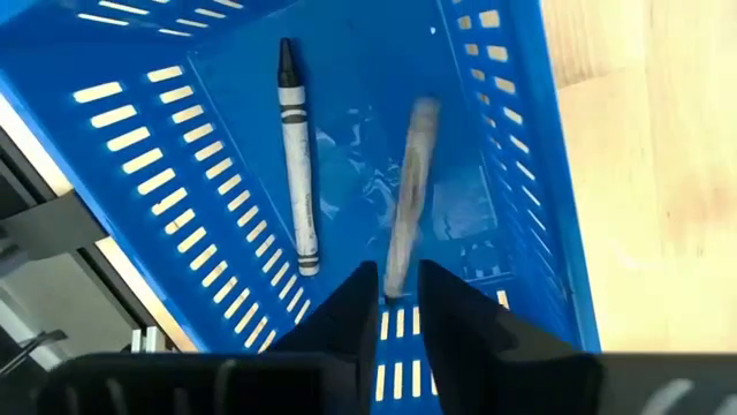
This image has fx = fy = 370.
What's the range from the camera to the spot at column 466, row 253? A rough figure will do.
Roughly 15 centimetres.
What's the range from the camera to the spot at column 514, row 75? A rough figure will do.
Roughly 8 centimetres.
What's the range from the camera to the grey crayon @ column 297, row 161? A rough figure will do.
Roughly 13 centimetres.
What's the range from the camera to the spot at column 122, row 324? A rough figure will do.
Roughly 21 centimetres.
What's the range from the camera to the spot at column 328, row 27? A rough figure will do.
Roughly 12 centimetres.
